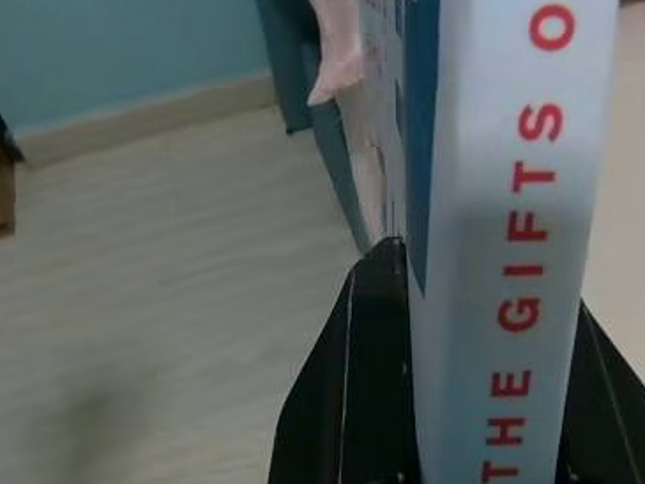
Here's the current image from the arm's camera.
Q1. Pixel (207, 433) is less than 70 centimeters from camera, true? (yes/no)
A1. no

